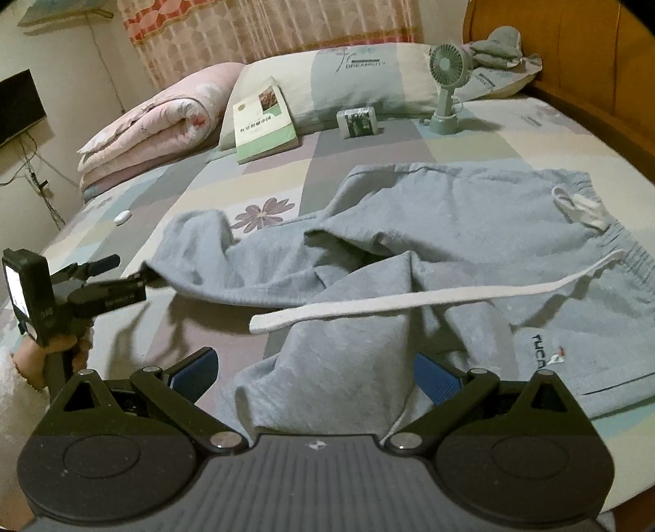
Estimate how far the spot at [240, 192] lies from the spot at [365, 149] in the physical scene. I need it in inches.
10.7 in
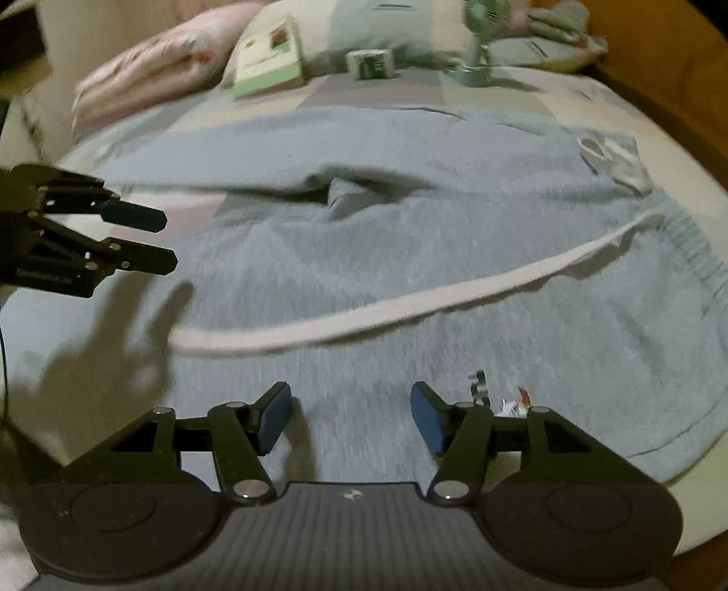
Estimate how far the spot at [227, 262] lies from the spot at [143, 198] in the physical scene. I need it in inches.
10.1 in
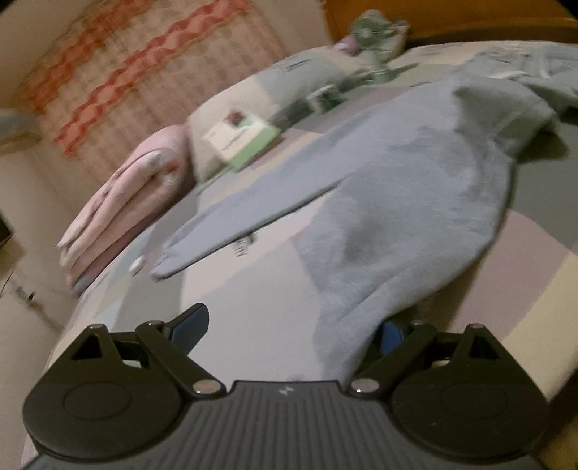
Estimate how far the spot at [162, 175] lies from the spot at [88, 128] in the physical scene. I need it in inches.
74.1 in
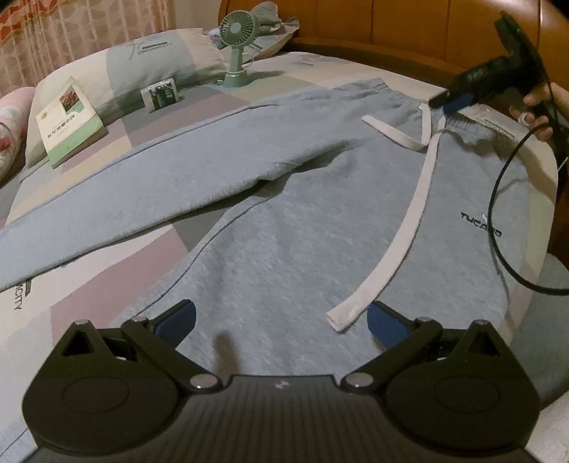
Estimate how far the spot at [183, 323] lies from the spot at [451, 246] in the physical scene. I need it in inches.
8.4 in
